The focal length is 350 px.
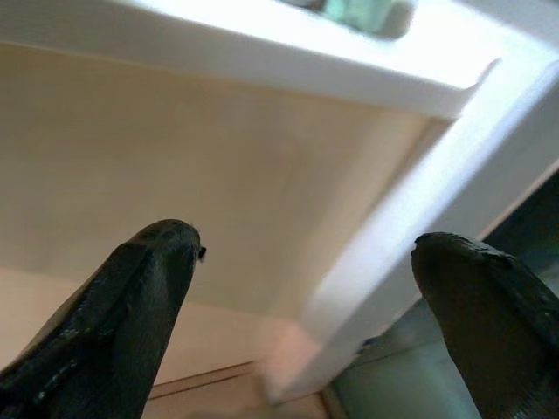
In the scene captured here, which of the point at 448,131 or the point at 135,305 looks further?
the point at 448,131

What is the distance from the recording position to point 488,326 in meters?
0.07

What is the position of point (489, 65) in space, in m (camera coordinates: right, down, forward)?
(0.169, -0.113, 0.283)

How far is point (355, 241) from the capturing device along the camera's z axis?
1.385 feet

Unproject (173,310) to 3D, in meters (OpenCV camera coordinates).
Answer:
(-0.027, 0.027, 0.090)

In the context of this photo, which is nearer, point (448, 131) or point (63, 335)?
point (63, 335)

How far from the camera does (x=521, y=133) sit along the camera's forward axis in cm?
29.5

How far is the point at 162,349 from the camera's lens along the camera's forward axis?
0.273ft

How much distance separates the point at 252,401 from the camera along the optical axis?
32.60 inches

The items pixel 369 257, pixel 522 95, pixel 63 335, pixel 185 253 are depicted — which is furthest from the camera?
pixel 369 257

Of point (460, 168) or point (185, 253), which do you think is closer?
point (185, 253)

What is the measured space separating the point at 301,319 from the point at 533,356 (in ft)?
1.72

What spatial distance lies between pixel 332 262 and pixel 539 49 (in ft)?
0.99

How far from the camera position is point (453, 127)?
0.31 metres

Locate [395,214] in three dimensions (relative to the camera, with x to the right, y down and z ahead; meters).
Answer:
(0.121, 0.009, 0.370)

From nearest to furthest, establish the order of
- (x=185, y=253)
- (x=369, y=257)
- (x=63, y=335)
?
1. (x=63, y=335)
2. (x=185, y=253)
3. (x=369, y=257)

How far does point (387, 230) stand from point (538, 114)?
16.8 centimetres

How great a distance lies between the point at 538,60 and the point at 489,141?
0.07m

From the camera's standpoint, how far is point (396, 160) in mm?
349

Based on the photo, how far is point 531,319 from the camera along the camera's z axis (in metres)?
0.06

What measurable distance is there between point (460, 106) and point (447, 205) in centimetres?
9.3

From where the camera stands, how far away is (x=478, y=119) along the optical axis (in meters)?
0.29
